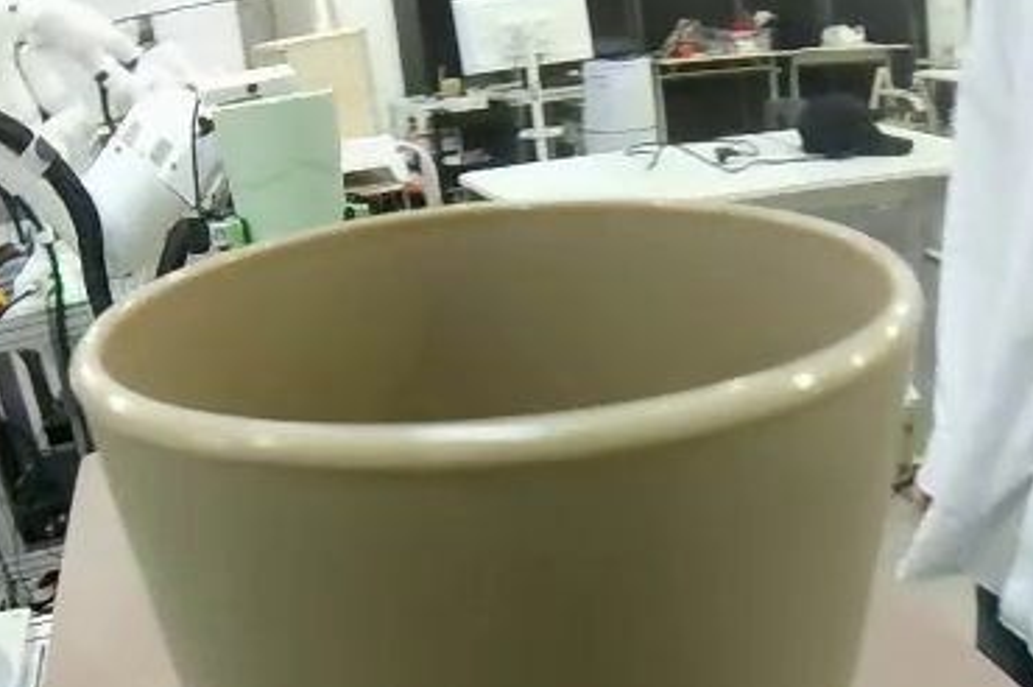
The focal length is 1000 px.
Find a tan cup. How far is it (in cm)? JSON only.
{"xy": [501, 498], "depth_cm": 6.1}
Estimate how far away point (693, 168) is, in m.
2.020
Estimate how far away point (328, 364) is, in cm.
12.2
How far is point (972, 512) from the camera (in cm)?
74.0
